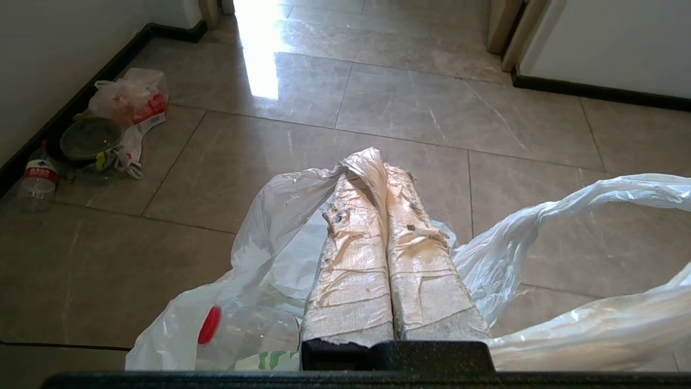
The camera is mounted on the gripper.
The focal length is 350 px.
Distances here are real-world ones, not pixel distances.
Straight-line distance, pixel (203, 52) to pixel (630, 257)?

roughly 1463 mm

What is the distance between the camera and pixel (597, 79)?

roughly 1192 mm

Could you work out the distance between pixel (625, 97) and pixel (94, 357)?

roughly 1700 mm

